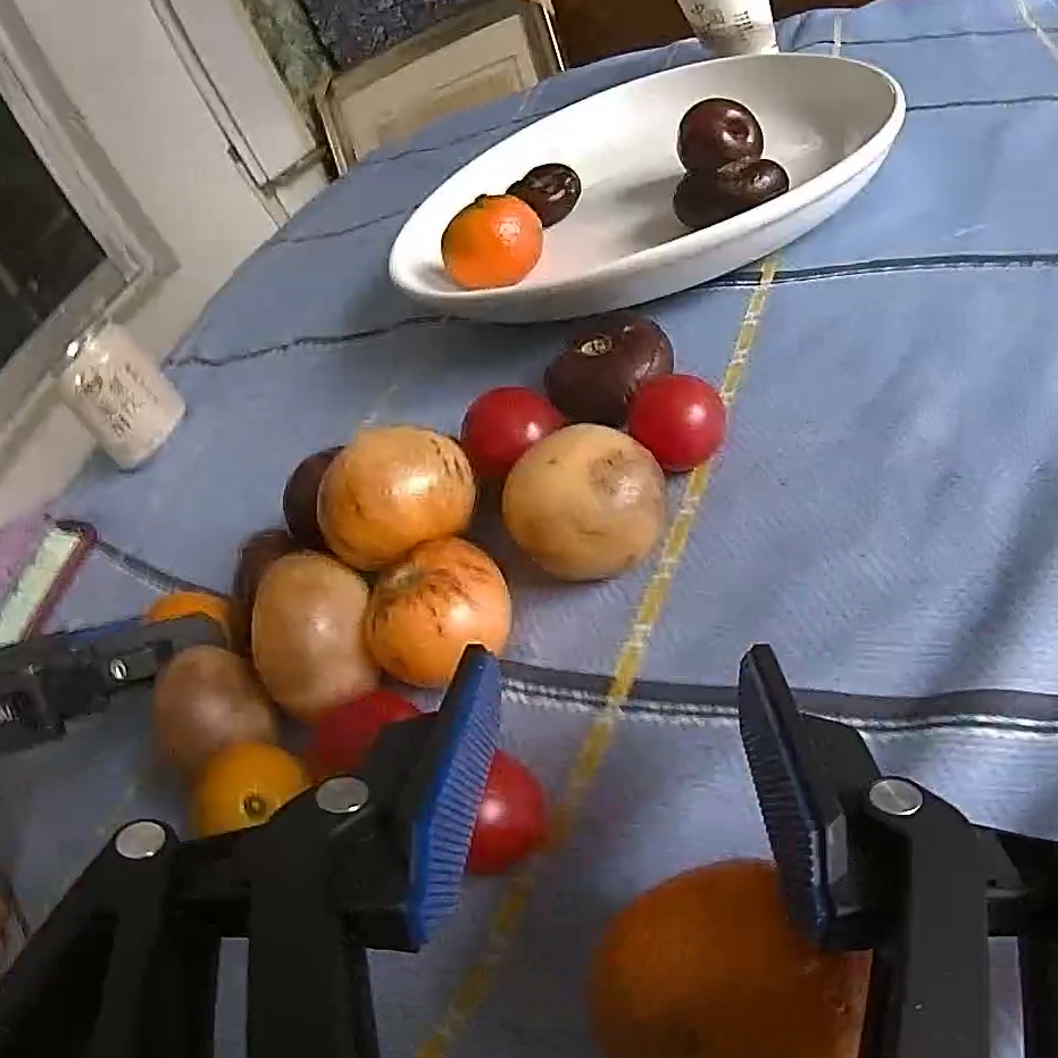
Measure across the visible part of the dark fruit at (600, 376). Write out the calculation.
Actual size ≈ 4.0 cm
Edge pixels: (566, 414), (652, 322)
Size in the image = √((652 - 566)² + (414 - 322)²) = 126 px
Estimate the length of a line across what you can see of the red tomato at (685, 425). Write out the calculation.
Actual size ≈ 2.8 cm
Edge pixels: (643, 383), (714, 454)
Size in the image = √((714 - 643)² + (454 - 383)²) = 100 px
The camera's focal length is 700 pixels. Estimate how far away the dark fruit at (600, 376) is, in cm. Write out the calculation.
Depth = focal length · actual size / size in the image = 700 · 4.0 / 126 = 22.2 cm
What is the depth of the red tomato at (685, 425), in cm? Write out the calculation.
Depth = focal length · actual size / size in the image = 700 · 2.8 / 100 = 19.6 cm
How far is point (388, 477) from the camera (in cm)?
17.0
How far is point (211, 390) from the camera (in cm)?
41.2
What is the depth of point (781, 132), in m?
0.33
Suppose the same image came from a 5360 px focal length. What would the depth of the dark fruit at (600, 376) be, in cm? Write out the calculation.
Depth = focal length · actual size / size in the image = 5360 · 4.0 / 126 = 170.2 cm
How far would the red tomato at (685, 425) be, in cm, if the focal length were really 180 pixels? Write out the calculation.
Depth = focal length · actual size / size in the image = 180 · 2.8 / 100 = 5.0 cm
